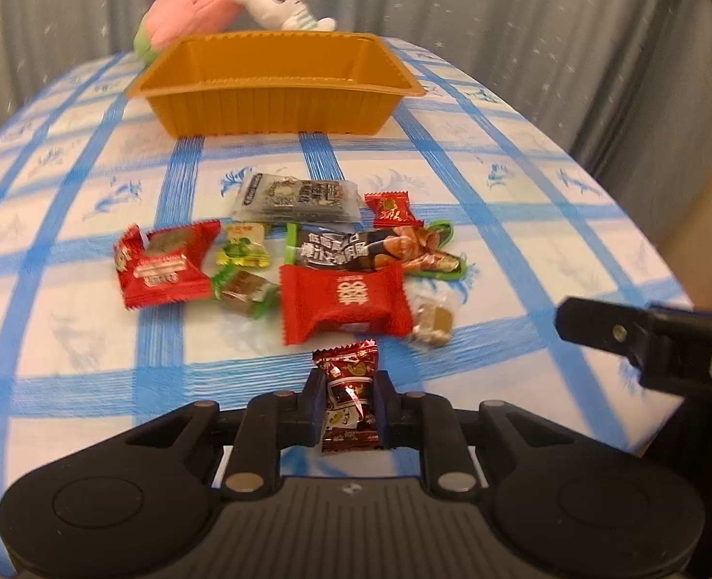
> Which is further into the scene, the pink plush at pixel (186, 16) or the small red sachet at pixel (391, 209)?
the pink plush
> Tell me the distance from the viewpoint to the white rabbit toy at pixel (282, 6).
approx. 42 cm
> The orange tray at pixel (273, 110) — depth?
approx. 29 cm
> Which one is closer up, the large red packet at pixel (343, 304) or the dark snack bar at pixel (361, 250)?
the large red packet
